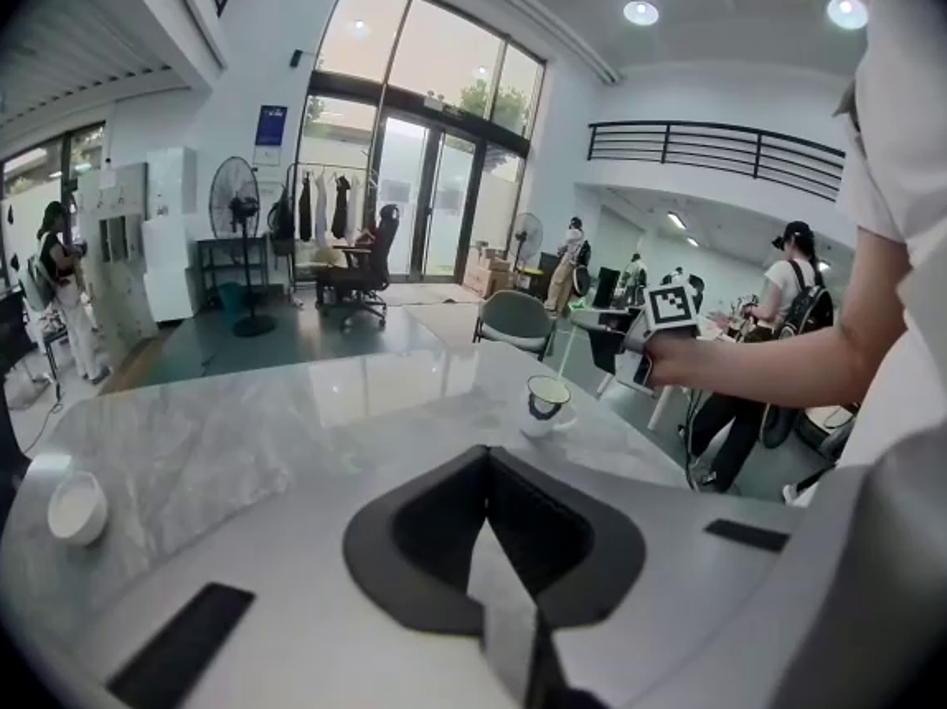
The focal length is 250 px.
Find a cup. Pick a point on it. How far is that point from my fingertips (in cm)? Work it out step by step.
Where the fingertips would meet: at (499, 442), depth ≈ 11.0 cm
Cup: at (546, 396), depth ≈ 39.3 cm
Forward = object depth − fingertip depth = 39.3 − 11.0 = 28.3 cm
Right of the fingertips ≈ 9.7 cm
Down from the fingertips ≈ 5.9 cm
Straight-line distance = √(forward² + right² + down²) = √(28.3² + 9.7² + 5.9²) = 30.5 cm
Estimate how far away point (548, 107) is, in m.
3.46
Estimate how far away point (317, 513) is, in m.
0.22
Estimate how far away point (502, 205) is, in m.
4.17
